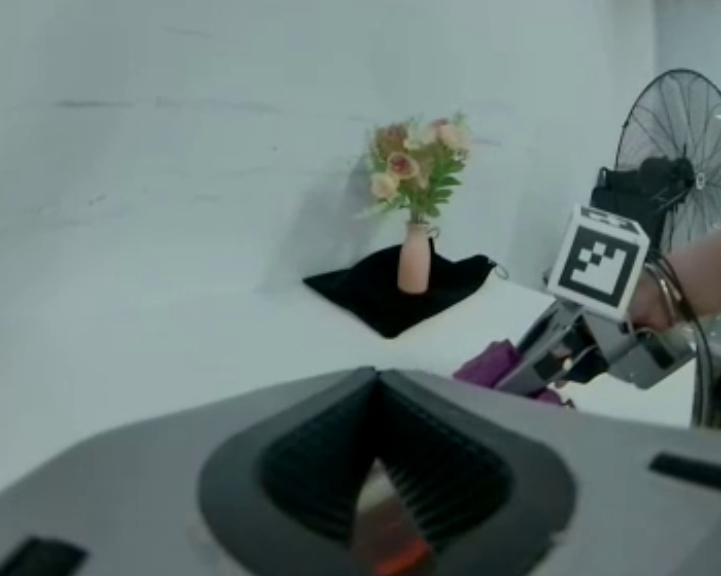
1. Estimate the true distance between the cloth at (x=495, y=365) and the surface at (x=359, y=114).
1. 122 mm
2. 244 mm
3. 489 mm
3
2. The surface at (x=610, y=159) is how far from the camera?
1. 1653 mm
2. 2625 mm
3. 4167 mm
1
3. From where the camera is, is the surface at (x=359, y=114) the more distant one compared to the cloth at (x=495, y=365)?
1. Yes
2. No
1
